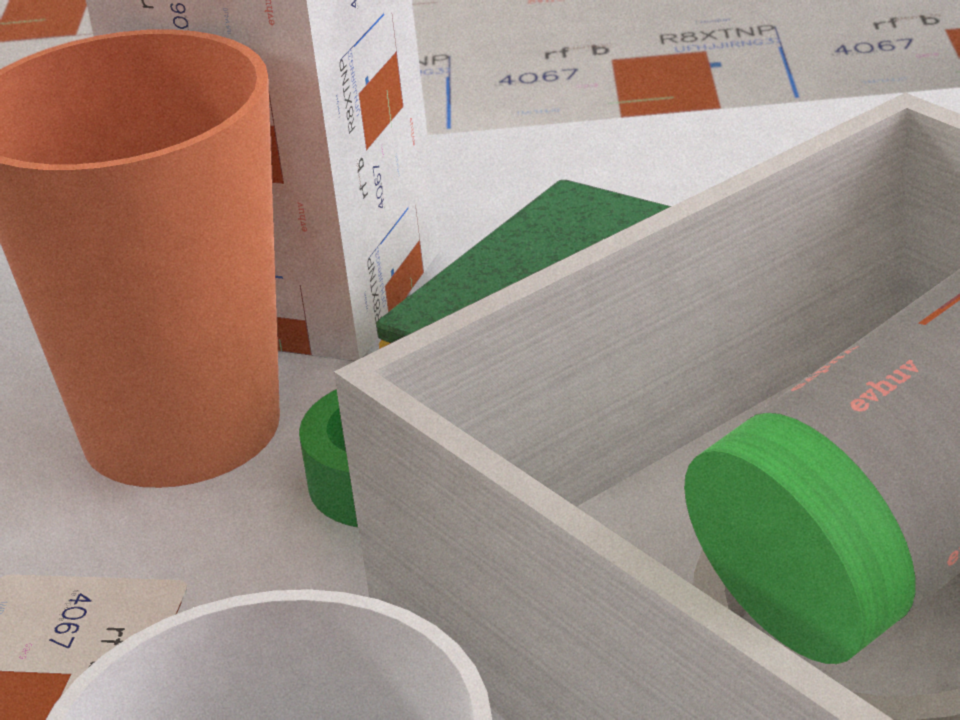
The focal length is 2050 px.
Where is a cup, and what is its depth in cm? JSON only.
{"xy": [147, 246], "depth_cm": 53.4}
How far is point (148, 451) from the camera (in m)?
0.578
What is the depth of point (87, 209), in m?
0.525
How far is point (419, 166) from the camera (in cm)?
65.9
